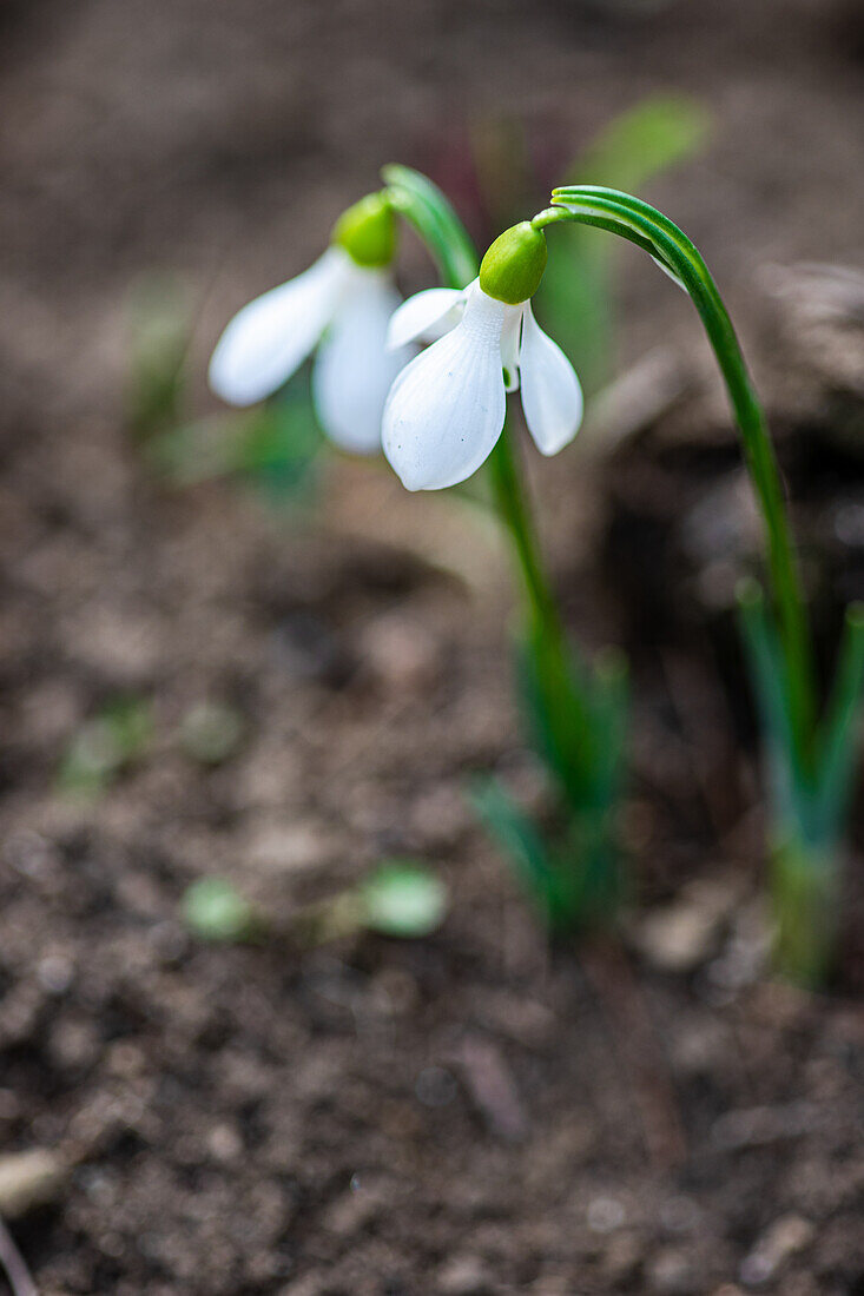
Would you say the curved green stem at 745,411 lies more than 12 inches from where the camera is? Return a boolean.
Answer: false
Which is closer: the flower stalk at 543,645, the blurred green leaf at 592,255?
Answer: the flower stalk
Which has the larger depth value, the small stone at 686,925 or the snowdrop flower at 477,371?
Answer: the small stone
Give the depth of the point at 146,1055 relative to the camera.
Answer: approx. 7.9 inches
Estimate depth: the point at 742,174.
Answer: approx. 13.4 inches
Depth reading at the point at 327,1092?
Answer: approx. 8.0 inches
